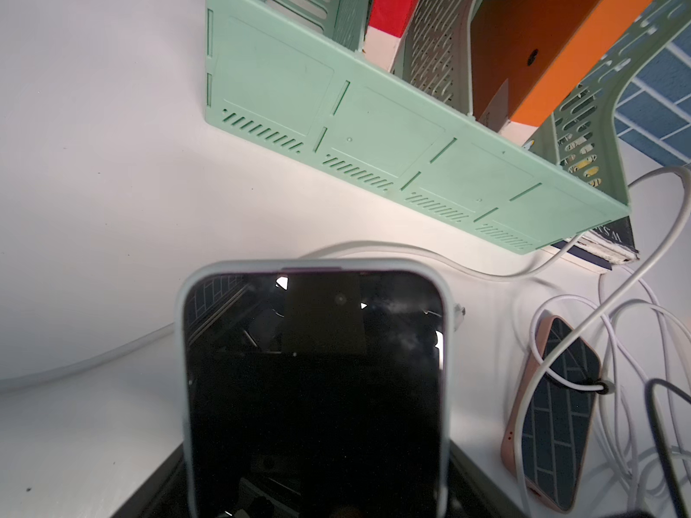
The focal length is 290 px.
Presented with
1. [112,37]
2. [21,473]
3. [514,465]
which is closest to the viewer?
[21,473]

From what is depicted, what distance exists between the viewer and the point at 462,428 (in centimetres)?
22.9

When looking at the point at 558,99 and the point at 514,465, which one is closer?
the point at 558,99

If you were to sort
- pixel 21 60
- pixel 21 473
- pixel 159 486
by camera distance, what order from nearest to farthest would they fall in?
pixel 159 486 → pixel 21 473 → pixel 21 60

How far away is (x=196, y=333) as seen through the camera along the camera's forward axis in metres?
0.07

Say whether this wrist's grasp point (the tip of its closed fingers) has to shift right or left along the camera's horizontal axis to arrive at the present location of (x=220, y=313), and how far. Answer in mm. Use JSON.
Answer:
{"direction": "left", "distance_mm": 22}

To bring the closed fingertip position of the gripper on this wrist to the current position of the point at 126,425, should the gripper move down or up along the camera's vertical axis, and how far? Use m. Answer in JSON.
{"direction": "down", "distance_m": 0.027}

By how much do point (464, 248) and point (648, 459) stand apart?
276mm

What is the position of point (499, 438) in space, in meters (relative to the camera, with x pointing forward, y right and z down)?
(0.242, 0.124, 0.137)

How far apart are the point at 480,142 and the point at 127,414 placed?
0.26m

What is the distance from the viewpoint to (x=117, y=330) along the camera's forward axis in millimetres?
148

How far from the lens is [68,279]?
14.5cm

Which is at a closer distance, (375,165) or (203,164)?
(203,164)

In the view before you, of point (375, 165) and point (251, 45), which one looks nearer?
point (251, 45)

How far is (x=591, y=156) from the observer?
27.8 cm

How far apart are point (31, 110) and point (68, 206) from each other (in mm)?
62

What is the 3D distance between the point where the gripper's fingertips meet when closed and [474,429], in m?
0.19

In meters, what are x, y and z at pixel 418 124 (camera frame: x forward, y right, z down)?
(0.191, 0.044, -0.078)

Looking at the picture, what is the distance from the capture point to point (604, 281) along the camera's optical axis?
374mm

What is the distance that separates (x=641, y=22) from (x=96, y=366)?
472 millimetres

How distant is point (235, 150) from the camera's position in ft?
0.70

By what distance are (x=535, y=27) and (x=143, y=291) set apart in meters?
0.28

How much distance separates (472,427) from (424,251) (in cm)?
13.7

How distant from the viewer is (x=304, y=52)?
160mm

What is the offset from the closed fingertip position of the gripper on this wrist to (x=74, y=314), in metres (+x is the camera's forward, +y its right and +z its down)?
(0.050, -0.138, -0.027)

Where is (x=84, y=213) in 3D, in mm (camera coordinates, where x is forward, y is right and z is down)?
(157, -155, -25)

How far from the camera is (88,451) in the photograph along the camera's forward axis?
12.8 cm
